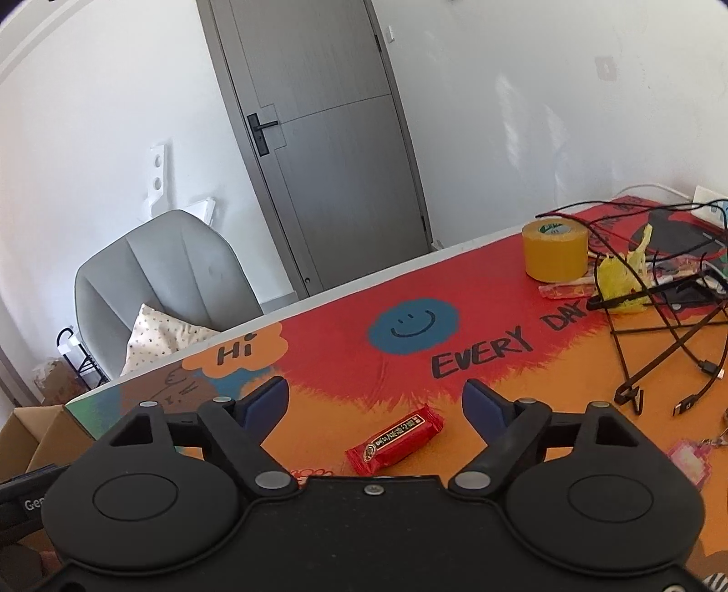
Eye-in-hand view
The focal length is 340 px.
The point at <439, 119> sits 50.6 inches from the camera.
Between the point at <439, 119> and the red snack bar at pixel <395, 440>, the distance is 55.1 inches.
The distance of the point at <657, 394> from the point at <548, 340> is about 4.5 inches.
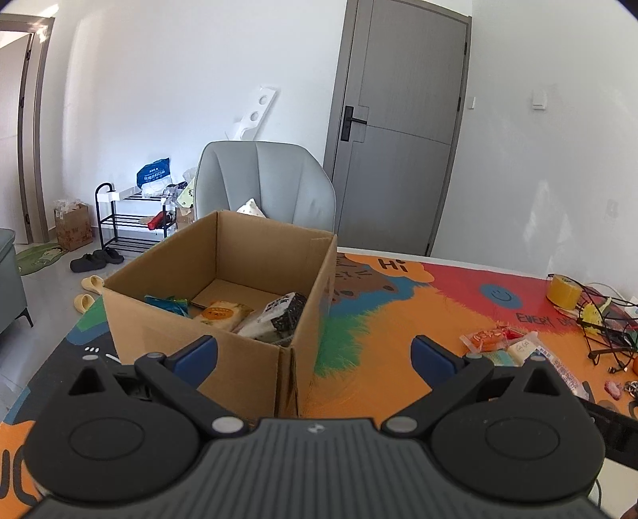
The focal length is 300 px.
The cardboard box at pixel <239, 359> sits 6.6 inches from the camera.
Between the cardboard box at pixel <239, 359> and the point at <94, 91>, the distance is 100.1 inches.
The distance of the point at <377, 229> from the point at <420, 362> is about 77.7 inches.
